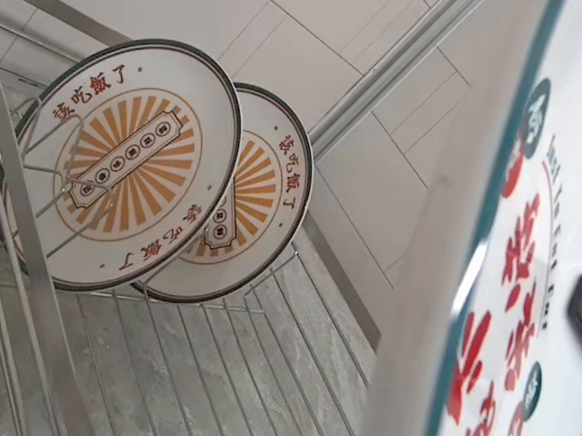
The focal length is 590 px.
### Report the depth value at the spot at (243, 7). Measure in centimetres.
67 cm.

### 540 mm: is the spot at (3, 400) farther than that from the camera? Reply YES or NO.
NO.

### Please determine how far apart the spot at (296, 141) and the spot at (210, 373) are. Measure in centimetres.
19 cm.

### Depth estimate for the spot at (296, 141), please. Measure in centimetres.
47 cm.

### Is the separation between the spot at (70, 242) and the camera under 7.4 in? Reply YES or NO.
NO.

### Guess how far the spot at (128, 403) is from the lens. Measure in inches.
16 in.

